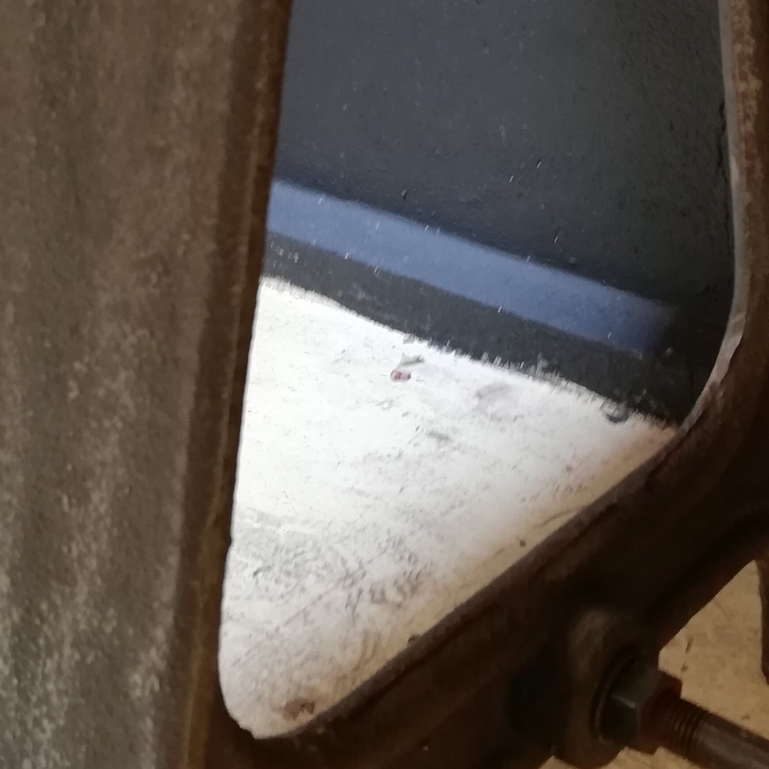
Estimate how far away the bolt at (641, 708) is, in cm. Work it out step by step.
Opposite edges: (656, 659), (617, 747)
Actual size ≈ 4.0 cm
Size in the image = sqrt((656 - 617)^2 + (747 - 659)^2) = 96 px
Focal length ≈ 1540 px
Depth = focal length * actual size / size in the image = 1540 * 4.0 / 96 = 64.2 cm
